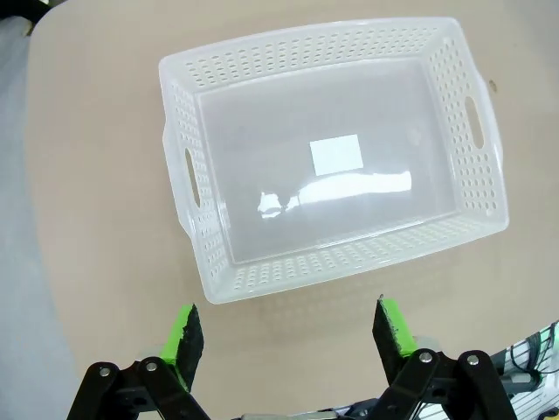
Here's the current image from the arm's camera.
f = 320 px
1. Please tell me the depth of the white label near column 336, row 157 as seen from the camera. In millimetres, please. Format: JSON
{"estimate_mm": 316}
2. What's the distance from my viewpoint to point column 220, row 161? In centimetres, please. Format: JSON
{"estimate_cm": 31.5}
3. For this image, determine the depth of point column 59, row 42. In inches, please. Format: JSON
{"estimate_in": 11.9}
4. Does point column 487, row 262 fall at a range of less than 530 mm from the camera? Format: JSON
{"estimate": true}
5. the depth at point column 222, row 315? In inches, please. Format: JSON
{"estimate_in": 12.8}
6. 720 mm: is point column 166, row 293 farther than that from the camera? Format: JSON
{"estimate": false}
